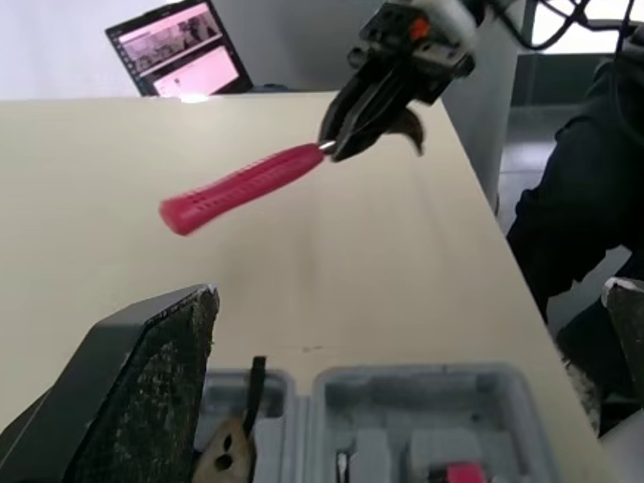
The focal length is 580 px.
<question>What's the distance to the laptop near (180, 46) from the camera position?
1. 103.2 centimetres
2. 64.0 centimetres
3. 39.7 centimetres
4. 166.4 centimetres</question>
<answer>1</answer>
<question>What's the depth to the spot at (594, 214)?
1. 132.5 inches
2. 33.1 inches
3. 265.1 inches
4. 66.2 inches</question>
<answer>2</answer>
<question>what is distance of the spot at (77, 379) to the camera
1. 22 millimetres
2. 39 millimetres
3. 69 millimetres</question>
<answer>3</answer>
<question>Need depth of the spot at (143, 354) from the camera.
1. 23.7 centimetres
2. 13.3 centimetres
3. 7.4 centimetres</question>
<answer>3</answer>
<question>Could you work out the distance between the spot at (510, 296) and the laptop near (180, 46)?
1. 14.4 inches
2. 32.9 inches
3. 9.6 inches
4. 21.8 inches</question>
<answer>2</answer>
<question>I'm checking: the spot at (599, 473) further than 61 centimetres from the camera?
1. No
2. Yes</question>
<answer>1</answer>
